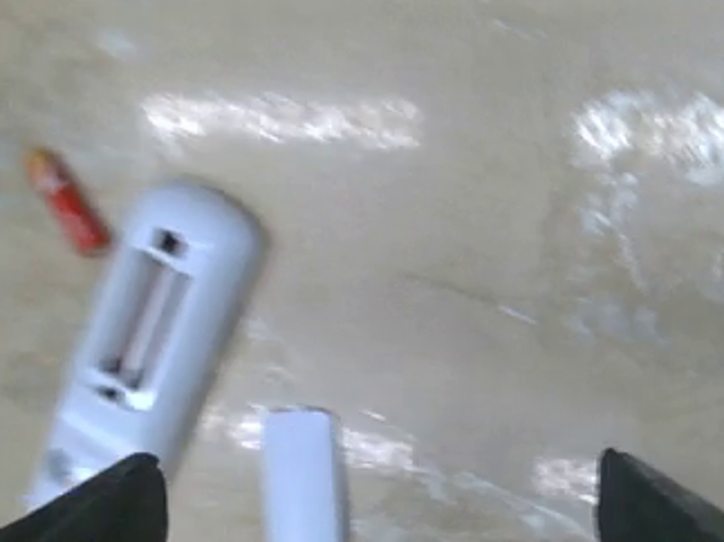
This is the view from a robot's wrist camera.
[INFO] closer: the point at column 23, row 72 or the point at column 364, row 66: point at column 364, row 66
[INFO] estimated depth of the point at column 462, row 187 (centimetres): 27.5
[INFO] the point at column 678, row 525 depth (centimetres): 10.3
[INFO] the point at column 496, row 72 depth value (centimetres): 27.1
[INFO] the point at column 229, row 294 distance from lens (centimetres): 29.2
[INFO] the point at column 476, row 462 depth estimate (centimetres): 27.6
